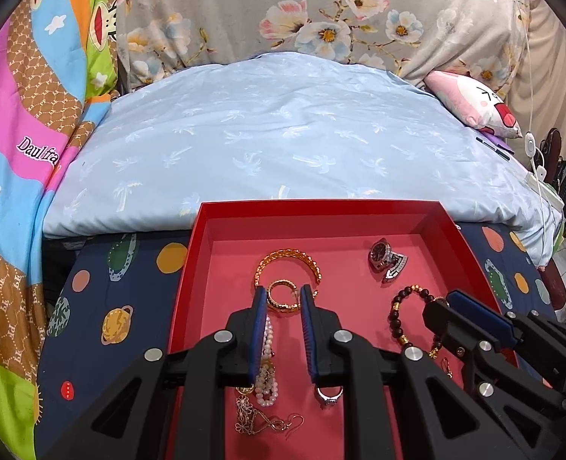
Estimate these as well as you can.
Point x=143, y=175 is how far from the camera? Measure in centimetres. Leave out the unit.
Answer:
24.1
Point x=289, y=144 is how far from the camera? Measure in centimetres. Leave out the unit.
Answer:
29.4
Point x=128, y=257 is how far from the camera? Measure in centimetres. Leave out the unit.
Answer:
20.9
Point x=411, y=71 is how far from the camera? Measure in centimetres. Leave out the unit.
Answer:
70.2
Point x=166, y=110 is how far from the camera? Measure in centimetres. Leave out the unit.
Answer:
40.8
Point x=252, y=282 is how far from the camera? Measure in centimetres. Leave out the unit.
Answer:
19.5
